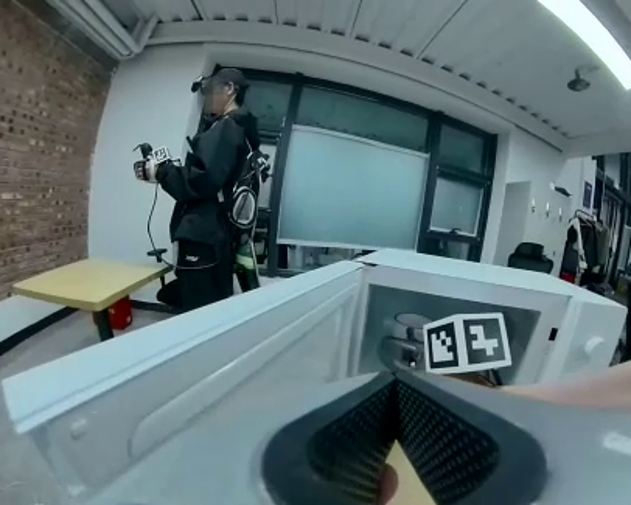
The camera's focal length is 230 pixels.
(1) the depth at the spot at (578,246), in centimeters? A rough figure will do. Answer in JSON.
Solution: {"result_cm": 185}
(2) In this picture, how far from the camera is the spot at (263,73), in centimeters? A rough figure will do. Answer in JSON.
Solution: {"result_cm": 233}
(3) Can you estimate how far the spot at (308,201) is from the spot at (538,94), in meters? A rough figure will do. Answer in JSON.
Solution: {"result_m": 2.85}
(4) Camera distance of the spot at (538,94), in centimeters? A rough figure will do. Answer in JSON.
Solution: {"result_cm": 153}
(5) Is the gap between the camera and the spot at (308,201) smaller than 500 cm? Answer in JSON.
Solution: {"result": true}
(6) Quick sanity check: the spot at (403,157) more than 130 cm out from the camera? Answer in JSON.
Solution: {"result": true}
